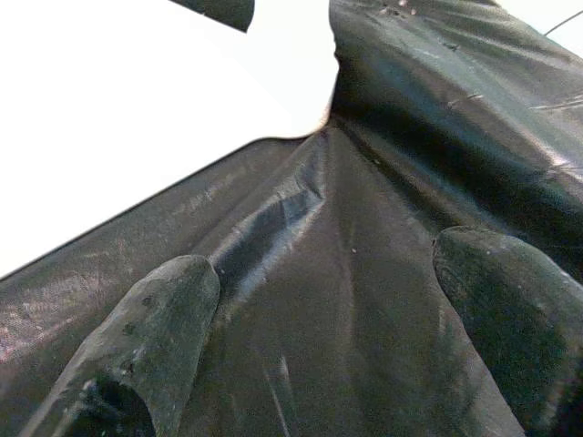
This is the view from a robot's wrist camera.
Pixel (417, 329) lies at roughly 0.12 m from the camera.
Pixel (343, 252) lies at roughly 0.14 m from the camera.
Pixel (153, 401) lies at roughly 0.06 m from the camera.
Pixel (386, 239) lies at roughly 0.14 m from the camera.
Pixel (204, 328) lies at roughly 0.09 m from the camera.
